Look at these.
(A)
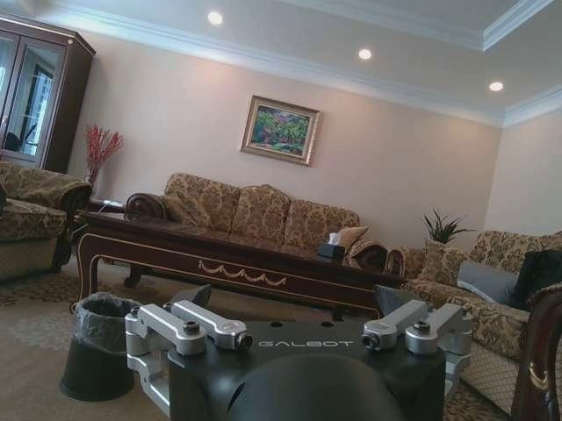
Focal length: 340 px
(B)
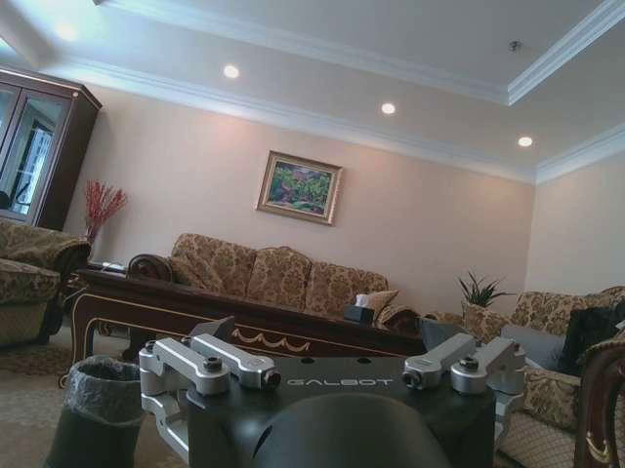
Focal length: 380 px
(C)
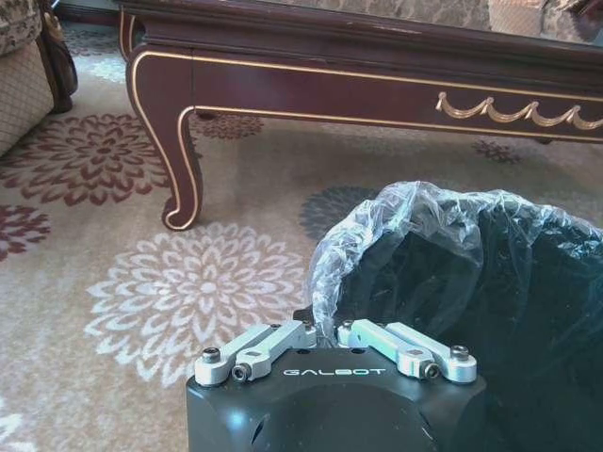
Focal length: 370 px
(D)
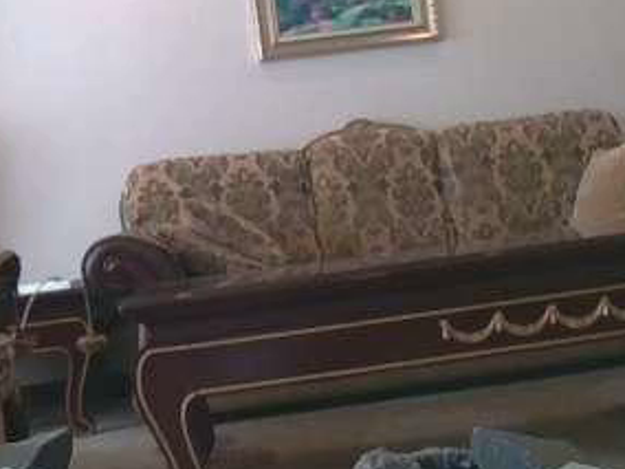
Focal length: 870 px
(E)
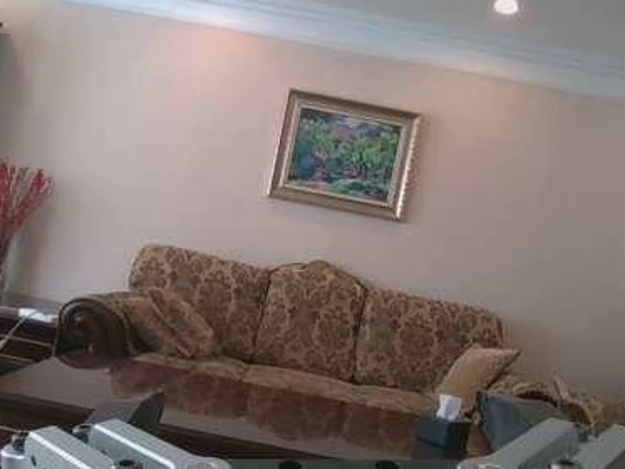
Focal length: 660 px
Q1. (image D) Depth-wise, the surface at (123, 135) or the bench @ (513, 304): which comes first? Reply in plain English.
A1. Of the surface at (123, 135) and the bench @ (513, 304), the shallower in depth is the bench @ (513, 304).

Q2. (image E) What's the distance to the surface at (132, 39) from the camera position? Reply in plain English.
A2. The surface at (132, 39) lies at roughly 3.96 m from the camera.

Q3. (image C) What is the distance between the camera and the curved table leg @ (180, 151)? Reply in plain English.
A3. From the lens, the curved table leg @ (180, 151) is about 0.79 m away.

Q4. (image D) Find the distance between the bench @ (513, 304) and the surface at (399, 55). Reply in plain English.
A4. The Euclidean distance from the bench @ (513, 304) to the surface at (399, 55) measures 2.34 m.

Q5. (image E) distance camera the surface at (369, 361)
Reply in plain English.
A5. From where the picture was taken, the surface at (369, 361) is about 3.52 m away.

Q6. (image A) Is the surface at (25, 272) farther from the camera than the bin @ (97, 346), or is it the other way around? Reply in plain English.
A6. Given the surface at (25, 272) and the bin @ (97, 346), the farther one from the lens is the surface at (25, 272).

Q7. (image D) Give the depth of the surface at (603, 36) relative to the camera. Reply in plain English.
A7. Seen from the camera, the surface at (603, 36) lies at a depth of 4.03 m.

